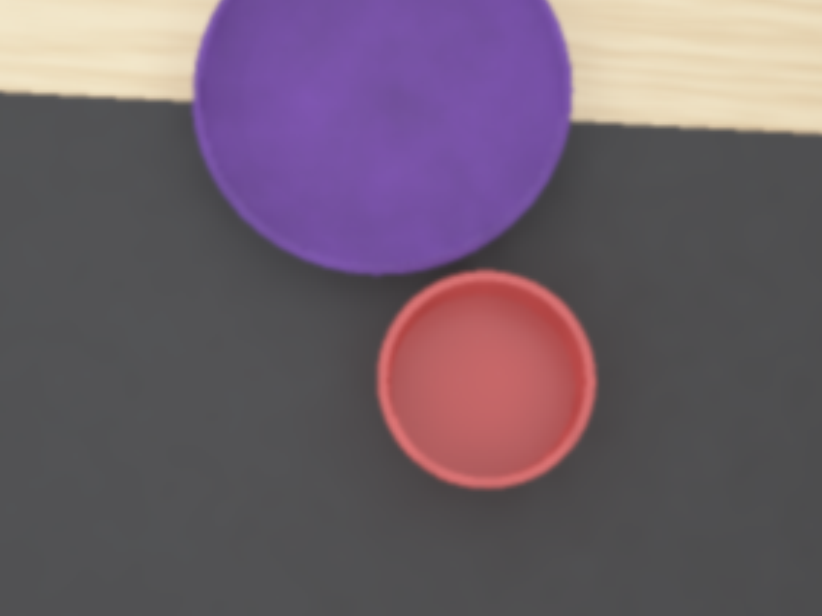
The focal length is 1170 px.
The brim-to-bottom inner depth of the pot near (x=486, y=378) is 4cm.
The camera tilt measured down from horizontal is 81 deg.
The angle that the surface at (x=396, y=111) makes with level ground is 0 deg.
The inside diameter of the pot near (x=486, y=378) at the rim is 10cm.
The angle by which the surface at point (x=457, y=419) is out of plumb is 90 deg.
